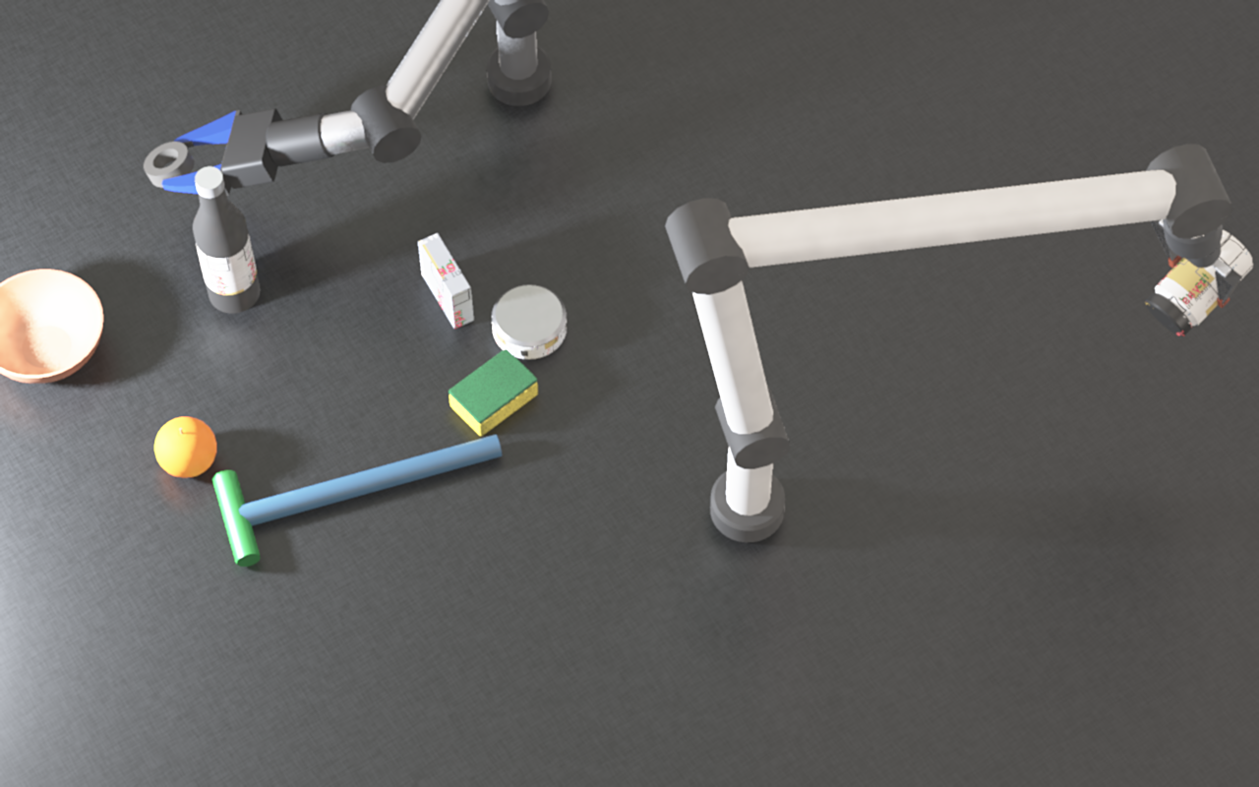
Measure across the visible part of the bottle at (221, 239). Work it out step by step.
Physical size ≈ 5.8 cm
Opposite edges: (197, 245), (248, 233)
Apparent size = sqrt((248 - 197)^2 + (245 - 233)^2) = 52 px
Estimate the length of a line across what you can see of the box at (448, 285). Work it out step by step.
Physical size ≈ 10.9 cm
Opposite edges: (421, 240), (470, 321)
Apparent size = sqrt((470 - 421)^2 + (321 - 240)^2) = 95 px
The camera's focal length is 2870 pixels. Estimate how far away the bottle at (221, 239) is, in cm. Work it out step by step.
Depth = focal length * physical size / apparent size = 2870 * 5.8 / 52 = 320.1 cm
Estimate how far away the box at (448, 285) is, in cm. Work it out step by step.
Depth = focal length * physical size / apparent size = 2870 * 10.9 / 95 = 329.3 cm
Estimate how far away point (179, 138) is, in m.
3.348
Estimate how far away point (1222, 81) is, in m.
3.505
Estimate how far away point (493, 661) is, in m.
3.110
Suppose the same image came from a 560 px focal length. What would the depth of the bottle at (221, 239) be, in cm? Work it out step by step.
Depth = focal length * physical size / apparent size = 560 * 5.8 / 52 = 62.5 cm
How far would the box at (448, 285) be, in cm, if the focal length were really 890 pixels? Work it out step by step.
Depth = focal length * physical size / apparent size = 890 * 10.9 / 95 = 102.1 cm
